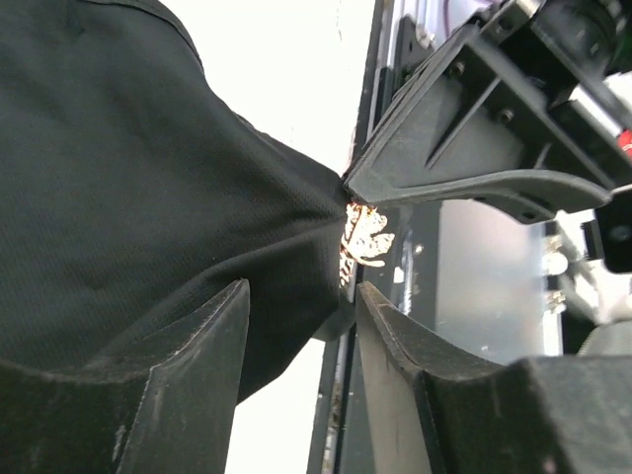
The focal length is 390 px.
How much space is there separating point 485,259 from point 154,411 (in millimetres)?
537

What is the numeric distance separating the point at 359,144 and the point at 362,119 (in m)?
0.03

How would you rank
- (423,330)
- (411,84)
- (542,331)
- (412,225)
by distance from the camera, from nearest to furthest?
(423,330), (411,84), (412,225), (542,331)

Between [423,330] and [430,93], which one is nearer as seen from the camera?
[423,330]

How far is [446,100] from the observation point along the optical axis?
0.17 m

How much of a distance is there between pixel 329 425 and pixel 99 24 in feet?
1.00

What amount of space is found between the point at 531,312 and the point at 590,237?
19.37 inches

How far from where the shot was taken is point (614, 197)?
0.643 ft

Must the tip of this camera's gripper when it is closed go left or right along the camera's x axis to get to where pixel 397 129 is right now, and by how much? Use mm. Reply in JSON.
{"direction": "right", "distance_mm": 38}

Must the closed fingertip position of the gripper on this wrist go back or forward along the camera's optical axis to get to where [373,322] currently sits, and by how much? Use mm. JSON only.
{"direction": "back", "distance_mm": 45}

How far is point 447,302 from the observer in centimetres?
44.2

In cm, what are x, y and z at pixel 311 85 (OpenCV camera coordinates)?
(-0.6, -13.5, 33.2)

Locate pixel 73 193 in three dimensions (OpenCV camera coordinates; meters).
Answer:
(-0.122, -0.024, 0.190)

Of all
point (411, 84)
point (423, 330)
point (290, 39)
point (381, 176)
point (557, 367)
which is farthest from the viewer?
point (290, 39)

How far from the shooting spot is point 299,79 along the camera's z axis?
1.059 ft

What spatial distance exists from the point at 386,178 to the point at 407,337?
0.262ft

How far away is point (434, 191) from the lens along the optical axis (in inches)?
6.26

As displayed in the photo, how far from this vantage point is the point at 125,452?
0.198 ft

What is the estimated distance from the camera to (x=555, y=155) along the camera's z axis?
17.1cm

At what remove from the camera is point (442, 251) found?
1.481ft

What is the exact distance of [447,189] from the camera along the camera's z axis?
0.525 feet

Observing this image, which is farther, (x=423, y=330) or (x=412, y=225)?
(x=412, y=225)

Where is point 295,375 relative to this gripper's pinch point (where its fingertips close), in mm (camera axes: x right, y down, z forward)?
(-10, 77, 127)

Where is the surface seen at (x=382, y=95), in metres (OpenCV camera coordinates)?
(0.068, -0.156, 0.410)

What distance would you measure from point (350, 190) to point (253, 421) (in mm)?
174

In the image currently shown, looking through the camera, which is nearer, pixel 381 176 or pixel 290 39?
pixel 381 176

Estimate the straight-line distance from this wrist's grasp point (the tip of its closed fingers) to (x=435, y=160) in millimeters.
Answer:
77
